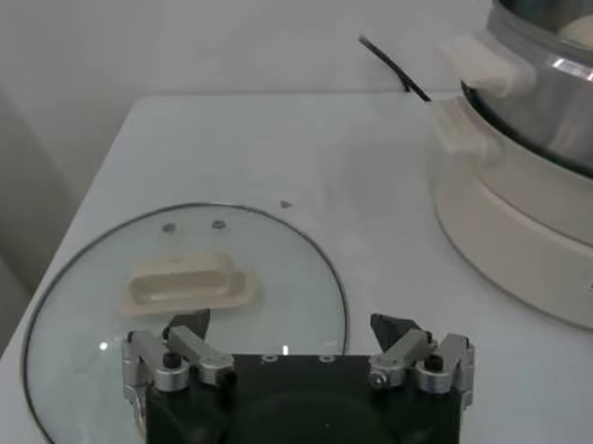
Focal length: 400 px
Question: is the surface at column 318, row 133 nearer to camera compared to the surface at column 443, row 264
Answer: No

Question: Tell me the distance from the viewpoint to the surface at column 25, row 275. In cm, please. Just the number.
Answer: 91.2

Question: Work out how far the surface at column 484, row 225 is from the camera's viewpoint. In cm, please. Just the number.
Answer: 37.7

